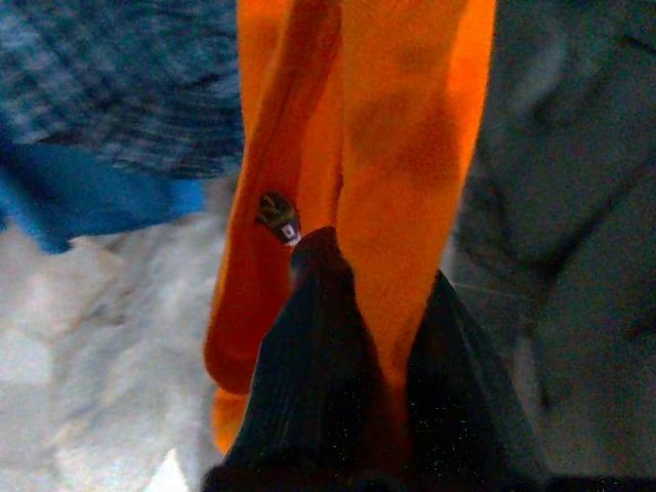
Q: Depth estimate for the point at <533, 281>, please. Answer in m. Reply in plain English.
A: The range from the camera to the point at <533, 281> is 0.851 m.
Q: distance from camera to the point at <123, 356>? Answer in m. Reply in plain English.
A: The camera is separated from the point at <123, 356> by 0.750 m.
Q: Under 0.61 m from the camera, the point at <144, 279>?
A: nope
